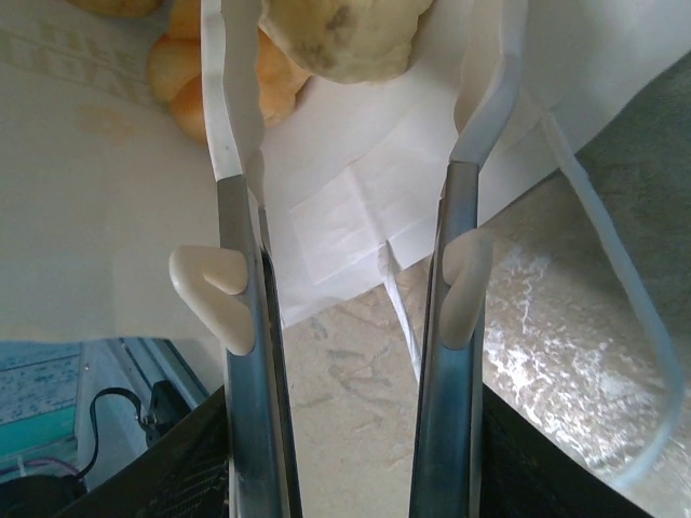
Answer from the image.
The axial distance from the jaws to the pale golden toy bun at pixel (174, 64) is 5.6 inches.
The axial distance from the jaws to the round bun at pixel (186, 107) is 5.3 inches.
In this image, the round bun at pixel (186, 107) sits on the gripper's left.
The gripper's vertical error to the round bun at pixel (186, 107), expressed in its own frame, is 1.7 inches up.
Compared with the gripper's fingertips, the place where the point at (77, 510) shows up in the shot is lower.
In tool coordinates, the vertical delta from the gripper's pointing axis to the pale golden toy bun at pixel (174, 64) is 2.4 inches up.
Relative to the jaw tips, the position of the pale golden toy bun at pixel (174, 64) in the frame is higher.
